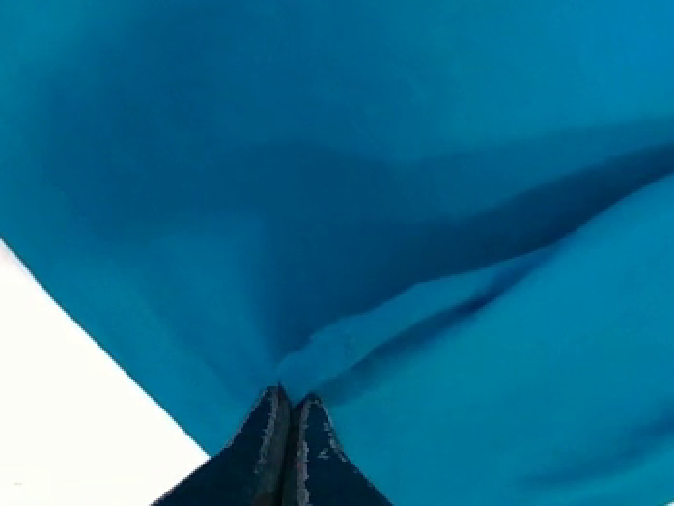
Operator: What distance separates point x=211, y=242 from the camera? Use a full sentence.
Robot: The camera is separated from point x=211, y=242 by 197 mm.
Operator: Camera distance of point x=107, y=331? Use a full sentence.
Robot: From the lens, point x=107, y=331 is about 201 mm away.
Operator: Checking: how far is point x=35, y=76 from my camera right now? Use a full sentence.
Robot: The range from the camera to point x=35, y=76 is 174 mm.
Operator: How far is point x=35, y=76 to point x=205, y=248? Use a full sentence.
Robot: Taking depth into account, point x=35, y=76 and point x=205, y=248 are 57 mm apart.
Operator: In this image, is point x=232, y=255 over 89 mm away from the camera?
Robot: yes
